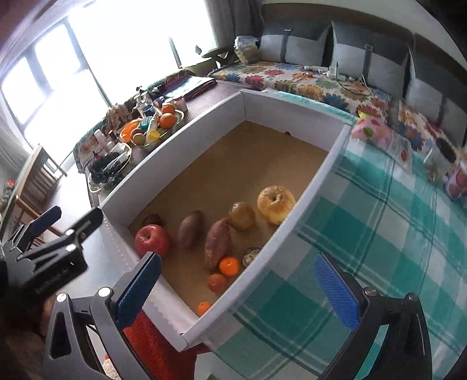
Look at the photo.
Is the sweet potato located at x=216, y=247 too wide for the robot's fingers, which open to 0.09 m? True or false?
=> false
To put the snack bag located at x=370, y=128 where the sweet potato is, should it go right or left in the photo?
=> left
Hey, in this wrist-cam shot, is the sweet potato down or up from the snack bag located at x=370, y=128?
=> down
